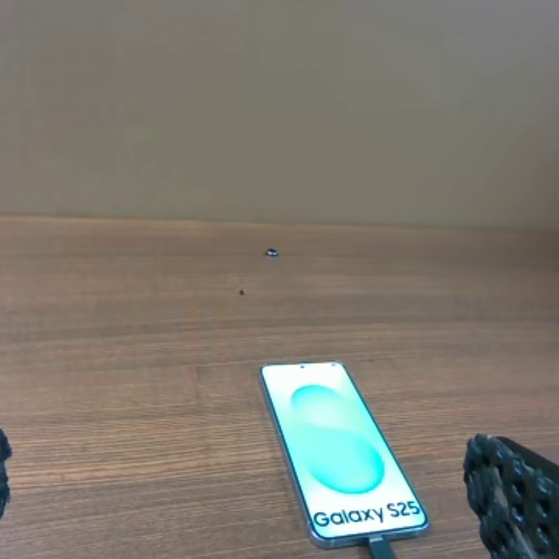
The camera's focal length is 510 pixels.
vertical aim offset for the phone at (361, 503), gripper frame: Down: 16.9 cm.
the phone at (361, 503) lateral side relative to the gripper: Right.
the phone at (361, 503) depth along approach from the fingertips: 13.1 cm.
